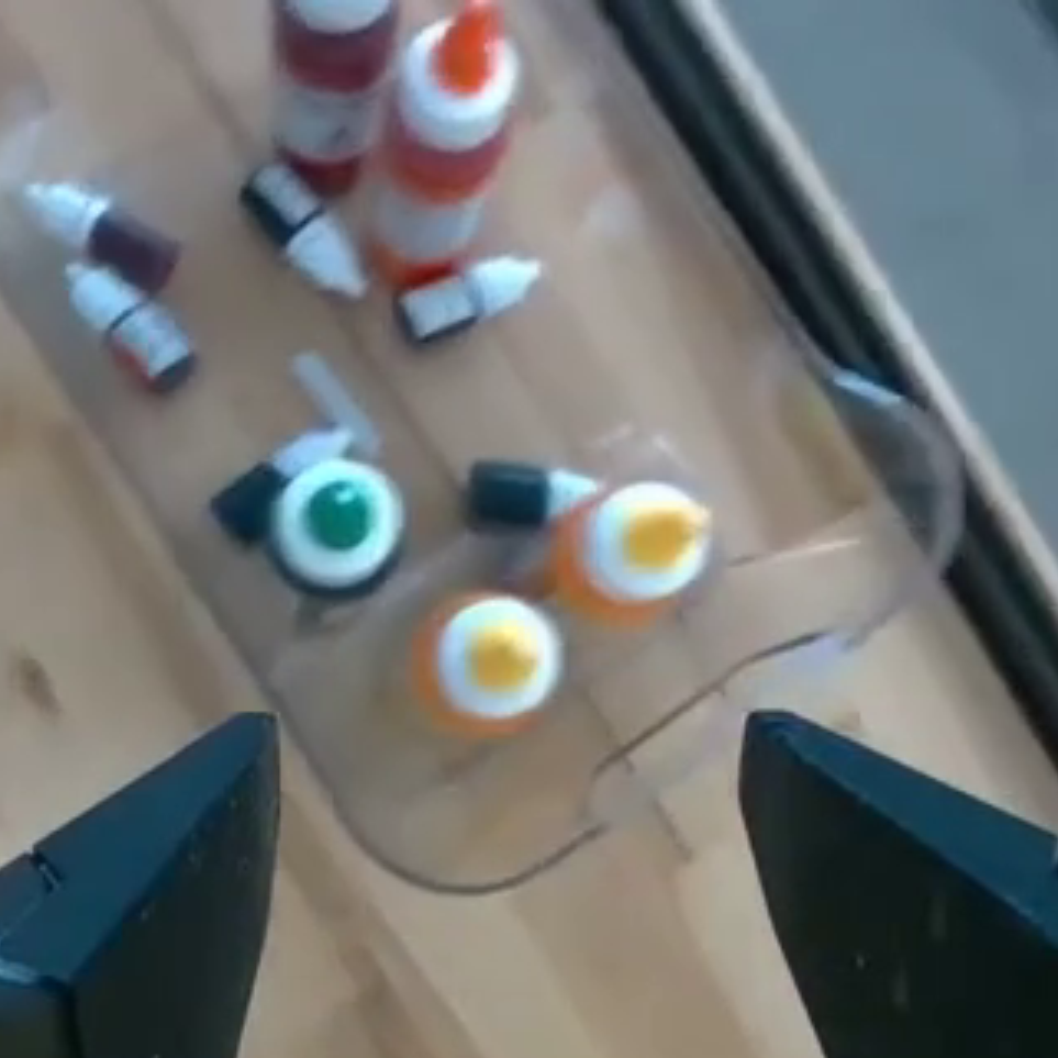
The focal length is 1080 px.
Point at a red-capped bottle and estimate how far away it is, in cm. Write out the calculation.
Location: (456, 84)
Opposite edges: (382, 130), (501, 157)
Size in the image = sqrt((501 - 382)**2 + (157 - 130)**2) = 122 px
True size ~ 3.2 cm
Depth = focal length * true size / size in the image = 1080 * 3.2 / 122 = 28.3 cm
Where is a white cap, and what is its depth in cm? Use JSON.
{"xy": [60, 202], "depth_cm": 34.2}
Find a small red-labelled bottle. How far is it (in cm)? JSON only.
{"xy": [354, 84], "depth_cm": 29.4}
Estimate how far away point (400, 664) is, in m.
0.340
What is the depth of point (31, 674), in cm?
32.4
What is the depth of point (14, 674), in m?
0.323
